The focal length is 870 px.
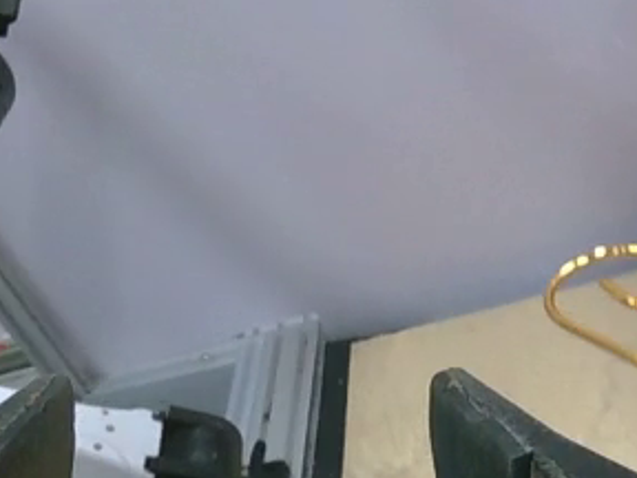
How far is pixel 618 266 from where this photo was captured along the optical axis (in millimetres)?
818

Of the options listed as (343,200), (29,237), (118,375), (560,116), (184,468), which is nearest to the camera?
(184,468)

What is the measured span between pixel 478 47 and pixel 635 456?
1.127ft

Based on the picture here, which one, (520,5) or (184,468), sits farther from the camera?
(520,5)

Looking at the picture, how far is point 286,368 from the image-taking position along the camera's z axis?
87.4 centimetres

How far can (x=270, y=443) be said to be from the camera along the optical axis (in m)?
0.797

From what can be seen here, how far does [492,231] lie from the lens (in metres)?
0.830

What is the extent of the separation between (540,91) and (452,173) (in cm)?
10.5

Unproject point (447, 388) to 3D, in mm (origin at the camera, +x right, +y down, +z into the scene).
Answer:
(20, 24, 139)

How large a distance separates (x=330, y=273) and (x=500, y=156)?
0.205 meters

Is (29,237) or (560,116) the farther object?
(29,237)

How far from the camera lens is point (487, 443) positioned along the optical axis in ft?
0.371

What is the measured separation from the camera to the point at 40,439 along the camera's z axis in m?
0.121

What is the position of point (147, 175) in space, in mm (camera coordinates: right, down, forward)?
(-165, -60, 830)

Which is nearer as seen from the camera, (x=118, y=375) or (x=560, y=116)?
(x=560, y=116)

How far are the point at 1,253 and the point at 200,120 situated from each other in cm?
27.8

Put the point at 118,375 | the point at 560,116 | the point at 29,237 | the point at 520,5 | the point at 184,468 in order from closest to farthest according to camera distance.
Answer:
1. the point at 184,468
2. the point at 520,5
3. the point at 560,116
4. the point at 29,237
5. the point at 118,375

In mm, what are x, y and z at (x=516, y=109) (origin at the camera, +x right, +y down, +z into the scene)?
(167, -109, 760)

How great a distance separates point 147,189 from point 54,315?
210 mm

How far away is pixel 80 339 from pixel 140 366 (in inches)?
2.91

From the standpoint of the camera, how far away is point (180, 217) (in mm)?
855

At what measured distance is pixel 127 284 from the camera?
908 mm

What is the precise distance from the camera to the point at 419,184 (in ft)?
2.657
